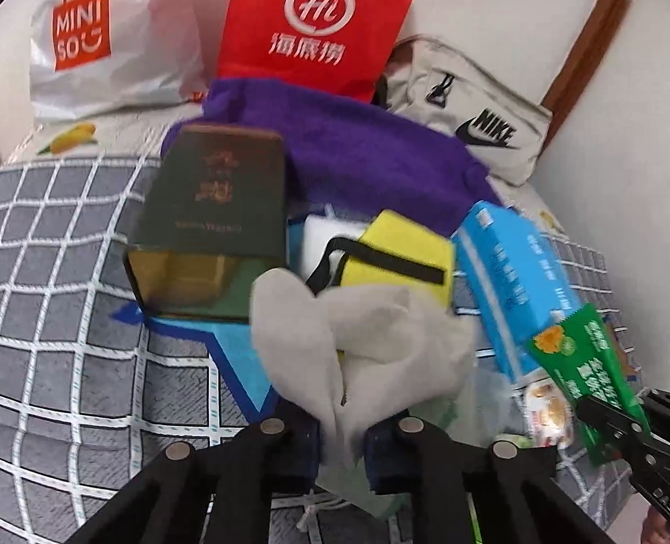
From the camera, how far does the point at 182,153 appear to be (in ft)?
0.516

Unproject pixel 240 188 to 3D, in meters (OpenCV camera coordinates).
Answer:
(-0.050, -0.044, 0.151)

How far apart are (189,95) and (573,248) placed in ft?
1.985

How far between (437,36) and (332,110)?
0.722 ft

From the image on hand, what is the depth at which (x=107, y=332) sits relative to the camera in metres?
0.135

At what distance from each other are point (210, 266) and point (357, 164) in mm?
228

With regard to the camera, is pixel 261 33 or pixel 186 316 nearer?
pixel 186 316

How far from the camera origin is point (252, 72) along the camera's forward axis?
341mm

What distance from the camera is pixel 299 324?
9.1 cm

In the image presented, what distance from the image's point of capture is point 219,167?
157mm

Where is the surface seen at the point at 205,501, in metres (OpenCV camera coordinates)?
(-0.035, 0.060, 0.059)

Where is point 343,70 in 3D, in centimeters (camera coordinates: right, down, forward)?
(1.1, -27.8, 35.6)

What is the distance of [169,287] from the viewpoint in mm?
138

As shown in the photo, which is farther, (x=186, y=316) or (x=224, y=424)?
(x=186, y=316)

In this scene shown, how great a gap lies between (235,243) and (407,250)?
0.093 m

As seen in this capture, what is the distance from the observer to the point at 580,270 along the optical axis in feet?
1.203

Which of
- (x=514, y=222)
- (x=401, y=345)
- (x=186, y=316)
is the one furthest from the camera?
(x=514, y=222)

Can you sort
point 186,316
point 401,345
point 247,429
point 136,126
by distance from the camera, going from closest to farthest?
point 247,429 → point 401,345 → point 186,316 → point 136,126

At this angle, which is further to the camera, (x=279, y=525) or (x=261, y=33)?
(x=261, y=33)

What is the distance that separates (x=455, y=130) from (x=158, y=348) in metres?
0.467

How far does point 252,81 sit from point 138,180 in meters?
0.224

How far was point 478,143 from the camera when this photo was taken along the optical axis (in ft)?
1.388

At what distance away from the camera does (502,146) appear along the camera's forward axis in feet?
1.414
